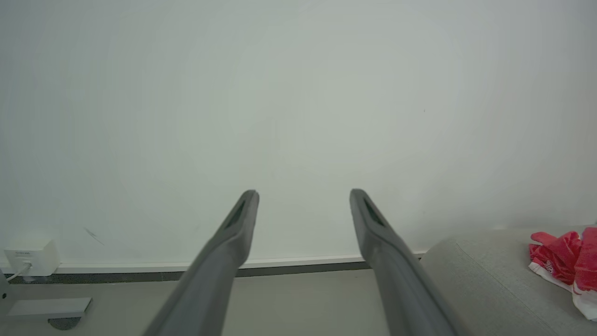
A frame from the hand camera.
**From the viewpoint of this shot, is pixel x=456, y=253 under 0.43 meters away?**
no

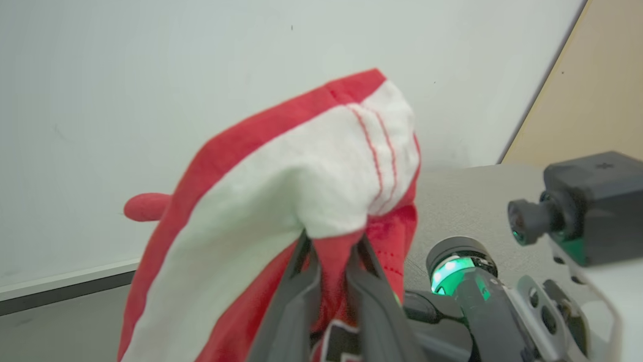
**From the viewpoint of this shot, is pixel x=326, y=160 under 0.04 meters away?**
no

